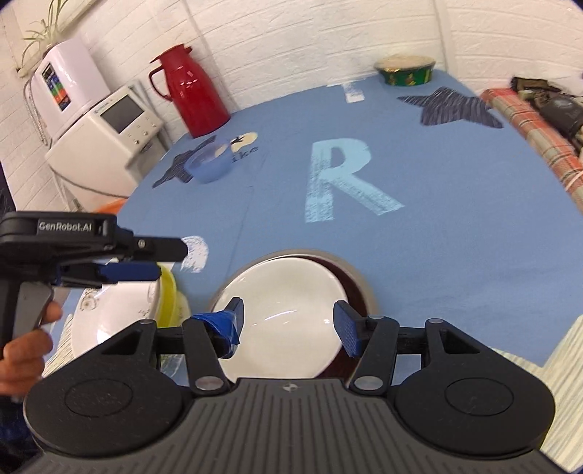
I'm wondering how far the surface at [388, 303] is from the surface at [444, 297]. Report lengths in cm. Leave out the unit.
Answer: 5.1
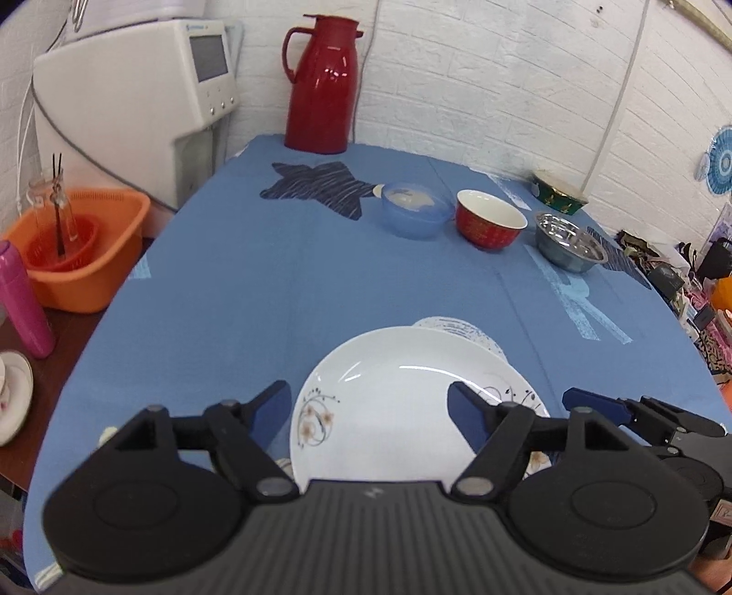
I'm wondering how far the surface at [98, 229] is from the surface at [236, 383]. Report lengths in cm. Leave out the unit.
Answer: 57.7
